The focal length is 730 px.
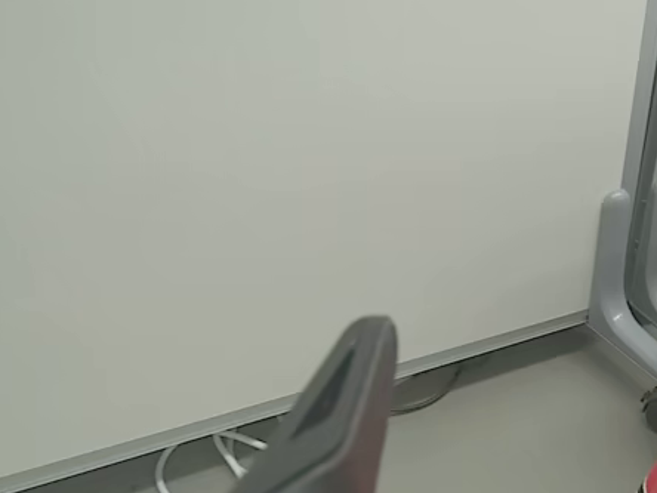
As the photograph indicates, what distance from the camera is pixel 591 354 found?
908 millimetres

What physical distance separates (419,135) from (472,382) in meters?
0.349

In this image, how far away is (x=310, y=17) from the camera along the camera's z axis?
0.615 meters

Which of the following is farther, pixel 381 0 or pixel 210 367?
pixel 210 367

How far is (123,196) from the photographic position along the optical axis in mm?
640

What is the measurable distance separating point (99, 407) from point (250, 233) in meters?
0.206

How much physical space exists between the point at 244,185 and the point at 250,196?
1.1 cm

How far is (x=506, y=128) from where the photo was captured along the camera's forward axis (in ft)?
2.325

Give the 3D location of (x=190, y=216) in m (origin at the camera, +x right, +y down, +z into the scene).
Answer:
(-0.109, -0.023, 0.663)

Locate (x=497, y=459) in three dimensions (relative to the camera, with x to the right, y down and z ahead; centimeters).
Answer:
(17.8, 23.3, 76.3)

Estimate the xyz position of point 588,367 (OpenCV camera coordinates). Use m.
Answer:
(0.327, 0.157, 0.885)

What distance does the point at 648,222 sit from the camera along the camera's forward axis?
82.6cm

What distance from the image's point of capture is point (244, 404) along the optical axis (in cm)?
76.4

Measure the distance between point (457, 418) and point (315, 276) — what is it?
25.7 centimetres

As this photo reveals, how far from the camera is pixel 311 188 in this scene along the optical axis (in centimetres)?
68.2

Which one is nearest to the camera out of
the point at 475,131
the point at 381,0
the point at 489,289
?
the point at 381,0

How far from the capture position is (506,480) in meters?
0.734

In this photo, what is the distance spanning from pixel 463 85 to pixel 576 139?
15.2 centimetres

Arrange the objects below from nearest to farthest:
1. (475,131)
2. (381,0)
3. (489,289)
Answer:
(381,0) < (475,131) < (489,289)

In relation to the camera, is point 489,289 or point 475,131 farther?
point 489,289

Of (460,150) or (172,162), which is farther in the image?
(460,150)

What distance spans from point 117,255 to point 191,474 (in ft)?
0.886

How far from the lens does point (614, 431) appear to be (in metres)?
0.775
